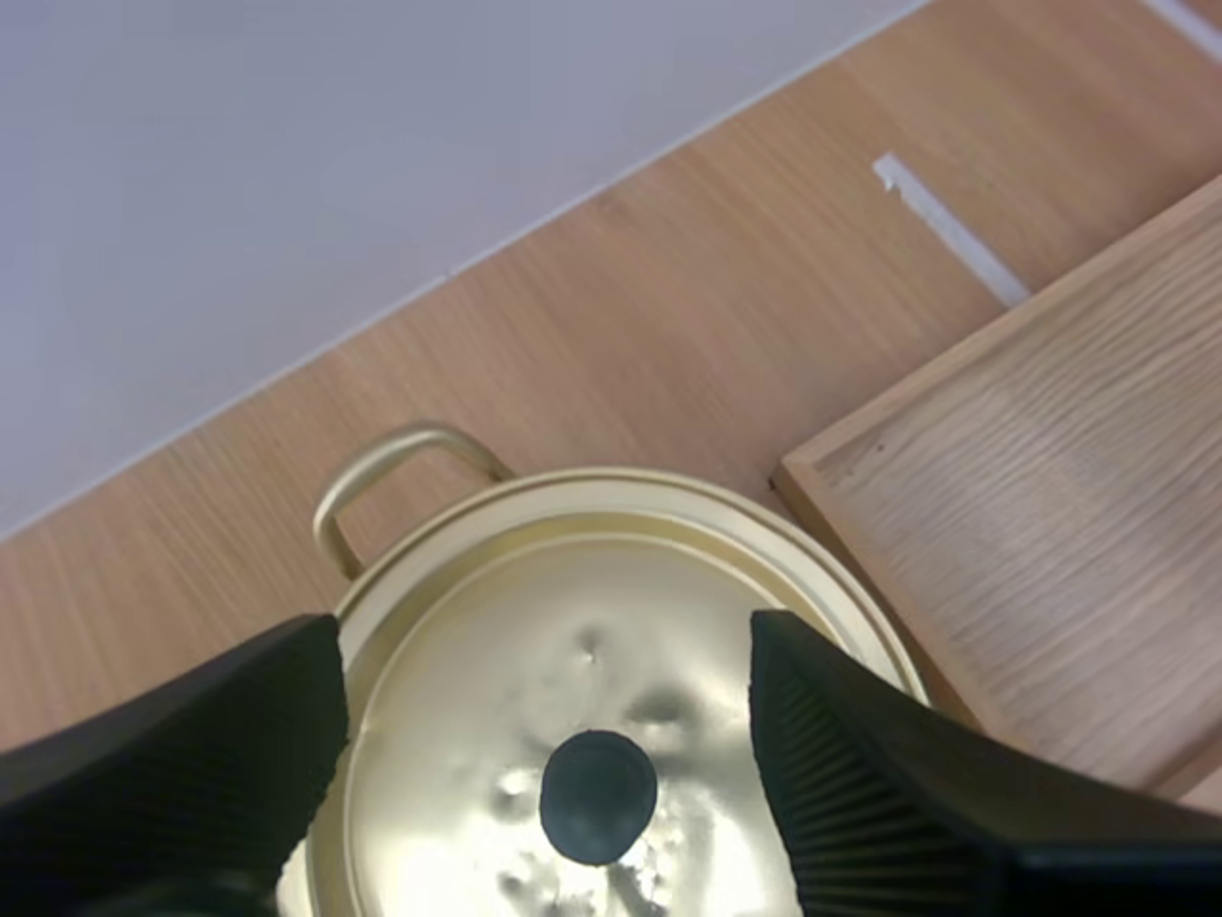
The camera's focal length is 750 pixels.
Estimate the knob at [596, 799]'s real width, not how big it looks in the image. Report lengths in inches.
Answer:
It's about 1.0 inches across.
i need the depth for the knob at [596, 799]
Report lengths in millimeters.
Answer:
159 millimeters, roughly.
